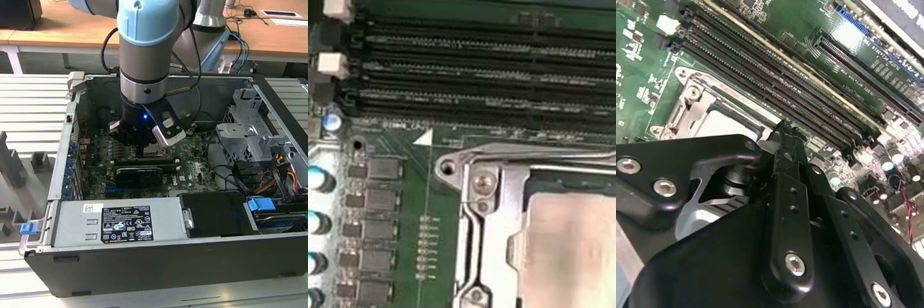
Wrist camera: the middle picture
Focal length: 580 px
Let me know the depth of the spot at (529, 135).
Around 8.0 in.
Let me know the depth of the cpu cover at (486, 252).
Around 7.5 in.
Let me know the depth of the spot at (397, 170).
Around 7.6 in.
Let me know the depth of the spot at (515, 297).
Around 7.4 in.
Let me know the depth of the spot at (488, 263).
Around 7.5 in.
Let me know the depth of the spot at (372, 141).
Around 8.0 in.
